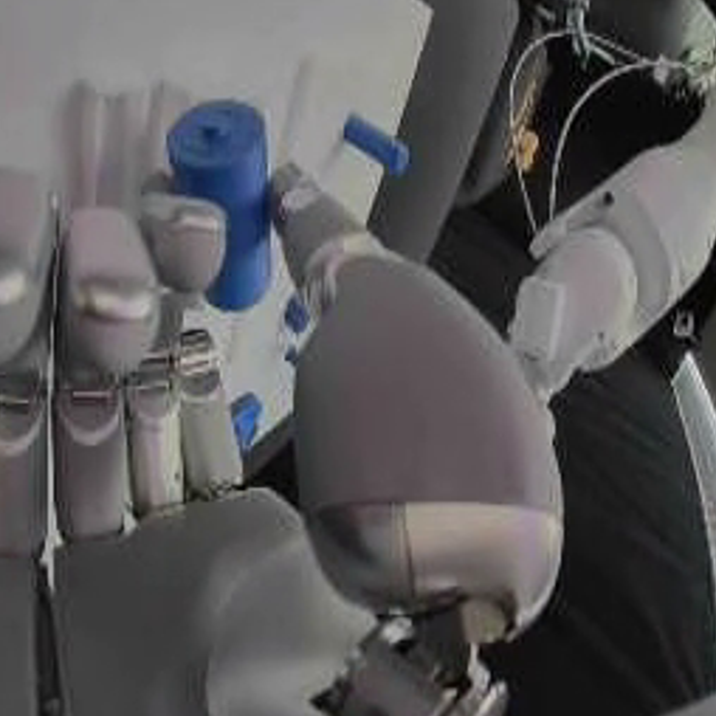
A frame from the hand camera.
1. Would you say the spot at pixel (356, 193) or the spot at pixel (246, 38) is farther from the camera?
spot at pixel (356, 193)
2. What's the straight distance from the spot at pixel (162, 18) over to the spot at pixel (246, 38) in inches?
1.7
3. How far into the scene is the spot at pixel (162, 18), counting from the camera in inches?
3.6
